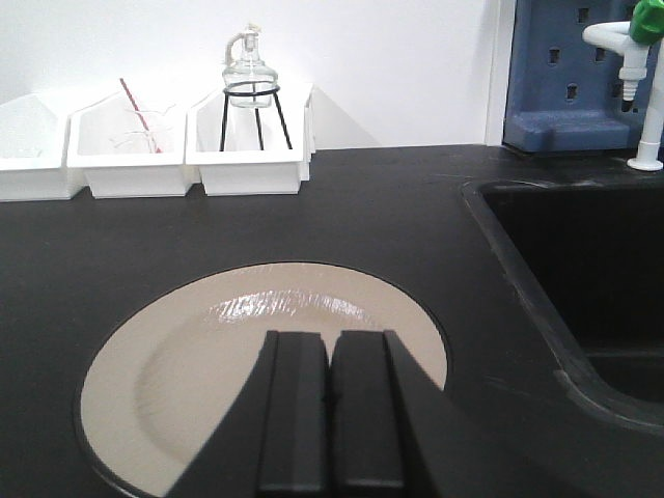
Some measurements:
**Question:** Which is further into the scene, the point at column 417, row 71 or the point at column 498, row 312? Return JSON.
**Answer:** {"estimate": "point at column 417, row 71"}

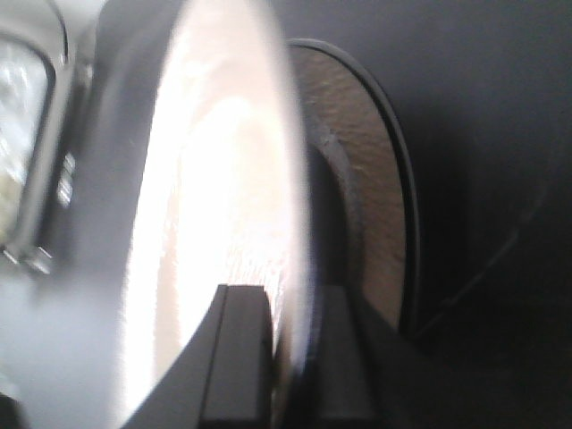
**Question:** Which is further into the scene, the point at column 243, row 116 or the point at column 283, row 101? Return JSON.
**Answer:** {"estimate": "point at column 243, row 116"}

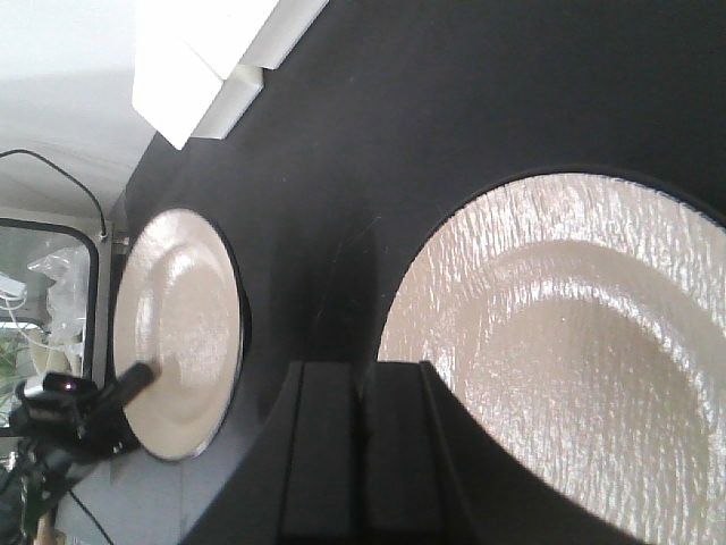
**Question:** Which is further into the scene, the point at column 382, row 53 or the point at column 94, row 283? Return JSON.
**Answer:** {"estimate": "point at column 94, row 283"}

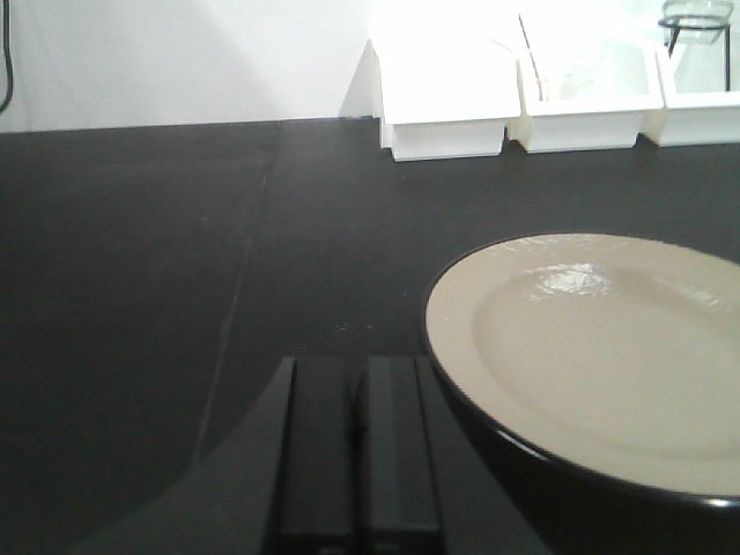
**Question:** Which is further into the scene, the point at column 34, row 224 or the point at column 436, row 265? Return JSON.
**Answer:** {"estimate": "point at column 34, row 224"}

